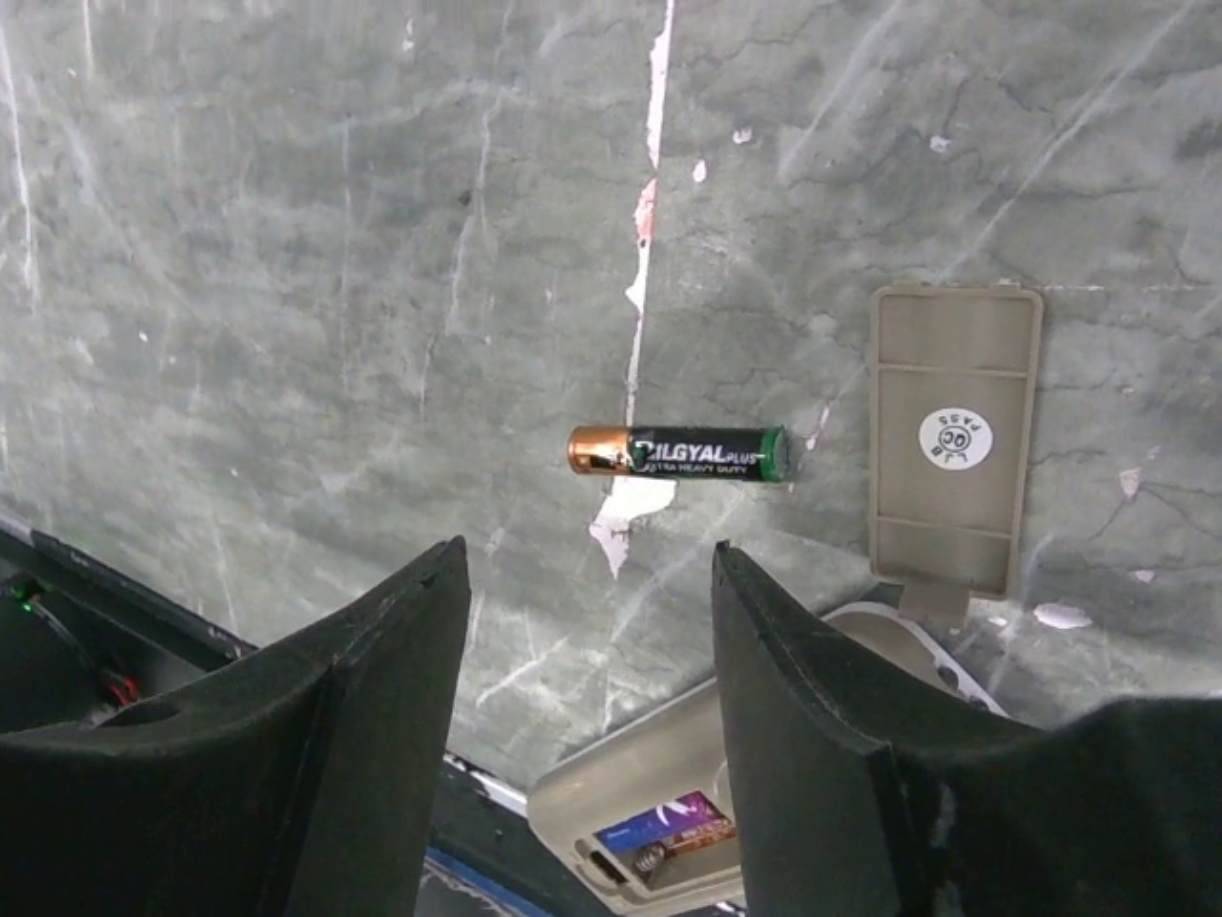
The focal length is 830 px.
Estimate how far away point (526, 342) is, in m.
0.17
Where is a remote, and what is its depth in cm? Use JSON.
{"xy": [653, 805], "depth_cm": 18.7}
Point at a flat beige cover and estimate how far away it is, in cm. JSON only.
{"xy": [957, 436], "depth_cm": 13.3}
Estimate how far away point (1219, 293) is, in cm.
10.8
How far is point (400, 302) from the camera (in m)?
0.18
